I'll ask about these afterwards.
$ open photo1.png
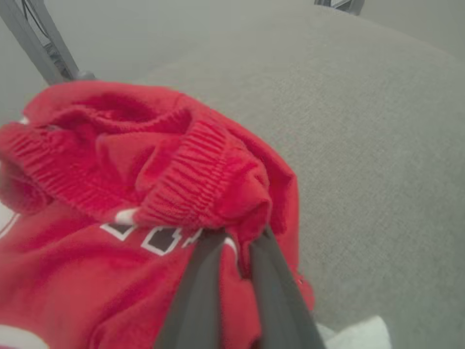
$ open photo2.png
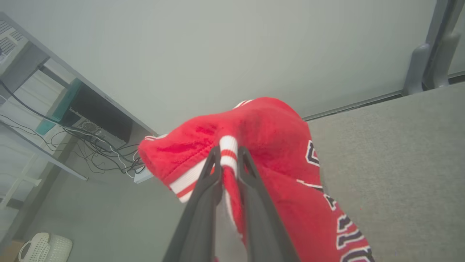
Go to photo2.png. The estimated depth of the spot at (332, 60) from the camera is 50 cm.
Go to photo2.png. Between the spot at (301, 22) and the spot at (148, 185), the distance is 102 cm.
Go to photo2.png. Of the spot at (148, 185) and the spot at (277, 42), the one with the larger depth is the spot at (148, 185).
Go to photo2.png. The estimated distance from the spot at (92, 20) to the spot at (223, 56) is 33 cm.
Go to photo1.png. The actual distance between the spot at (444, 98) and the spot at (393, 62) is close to 8 cm.
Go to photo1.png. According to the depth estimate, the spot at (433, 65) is 31 cm from the camera.
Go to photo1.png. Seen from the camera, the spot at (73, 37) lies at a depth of 46 cm.
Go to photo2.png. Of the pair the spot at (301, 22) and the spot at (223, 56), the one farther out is the spot at (223, 56).
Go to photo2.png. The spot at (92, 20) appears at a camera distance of 43 cm.
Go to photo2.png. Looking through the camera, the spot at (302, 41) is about 46 cm away.
